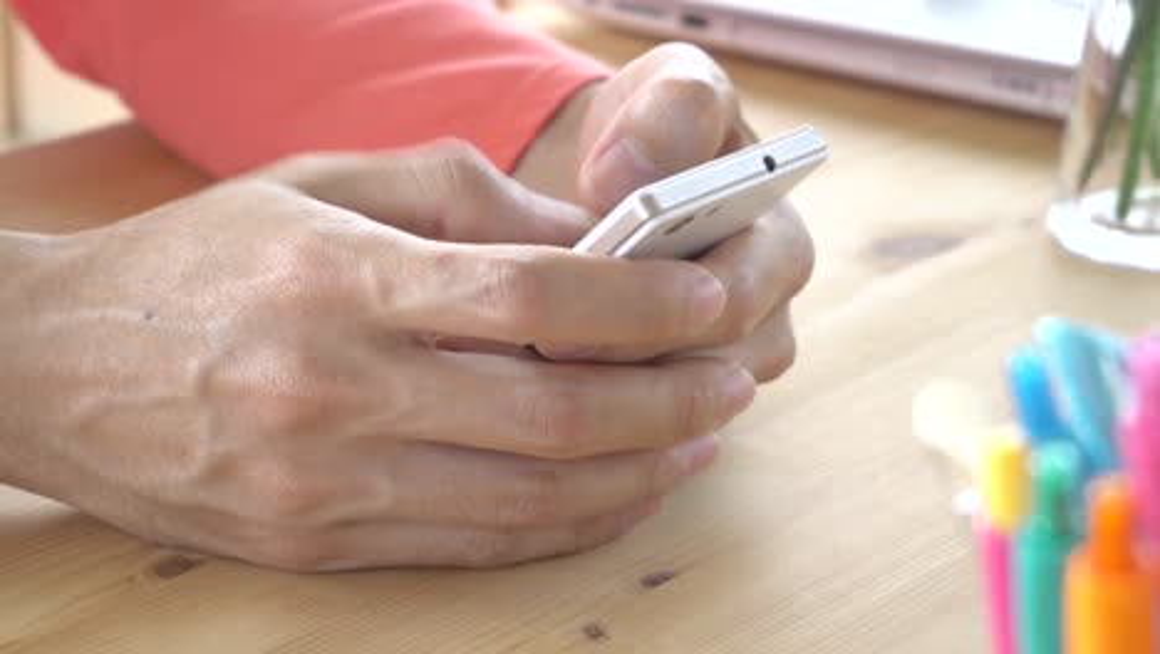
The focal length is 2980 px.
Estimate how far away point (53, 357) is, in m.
0.999
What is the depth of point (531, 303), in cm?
92.6
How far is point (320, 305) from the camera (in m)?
0.947
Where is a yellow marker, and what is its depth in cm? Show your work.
Pixel: (1005, 476)
Endpoints: (1002, 427), (1005, 531)
Span in the image = √((1005 − 1002)² + (531 − 427)²) = 104 px
Real span ≈ 2.4 cm
Distance from the camera = focal length × real span / span in the image = 2980 × 2.4 / 104 = 68.8 cm
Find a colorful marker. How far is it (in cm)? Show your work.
Pixel: (1084, 387)
Endpoints: (1064, 320), (1109, 471)
Span in the image = √((1109 − 1064)² + (471 − 320)²) = 158 px
Real span ≈ 3.7 cm
Distance from the camera = focal length × real span / span in the image = 2980 × 3.7 / 158 = 69.8 cm
